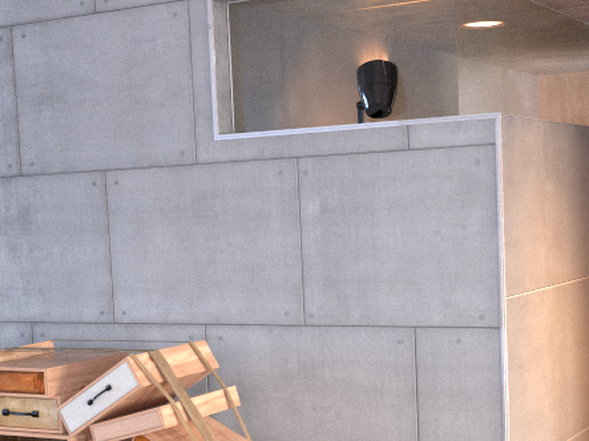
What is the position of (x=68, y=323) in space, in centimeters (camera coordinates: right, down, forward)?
(-106, 49, 553)

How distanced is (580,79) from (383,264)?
1986 millimetres

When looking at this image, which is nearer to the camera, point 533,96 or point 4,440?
point 4,440

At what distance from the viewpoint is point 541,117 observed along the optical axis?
5533mm

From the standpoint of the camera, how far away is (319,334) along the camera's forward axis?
4.86 meters

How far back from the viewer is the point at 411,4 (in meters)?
4.73

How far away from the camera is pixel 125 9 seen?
208 inches

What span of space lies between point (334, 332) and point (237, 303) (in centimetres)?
48

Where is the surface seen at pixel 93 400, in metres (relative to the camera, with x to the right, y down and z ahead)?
(-0.76, 0.69, 4.45)

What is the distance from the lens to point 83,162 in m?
5.44

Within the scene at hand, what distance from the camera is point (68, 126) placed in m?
5.48

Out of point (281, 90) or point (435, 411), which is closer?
point (435, 411)

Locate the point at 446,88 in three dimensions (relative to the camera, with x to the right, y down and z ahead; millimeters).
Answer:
(593, -514, 4665)

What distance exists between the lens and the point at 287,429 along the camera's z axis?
4948mm

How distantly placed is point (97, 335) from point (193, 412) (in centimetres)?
115

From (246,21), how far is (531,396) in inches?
77.9

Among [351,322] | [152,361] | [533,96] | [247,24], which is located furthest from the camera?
[533,96]

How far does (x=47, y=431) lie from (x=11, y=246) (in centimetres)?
133

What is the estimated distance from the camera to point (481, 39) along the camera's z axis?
4.87 metres

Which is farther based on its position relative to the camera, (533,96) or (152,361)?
(533,96)

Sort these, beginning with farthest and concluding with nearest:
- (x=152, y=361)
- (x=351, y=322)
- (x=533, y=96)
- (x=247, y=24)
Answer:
(x=533, y=96), (x=247, y=24), (x=351, y=322), (x=152, y=361)

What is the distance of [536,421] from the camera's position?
15.7 ft

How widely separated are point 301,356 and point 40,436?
1109 mm
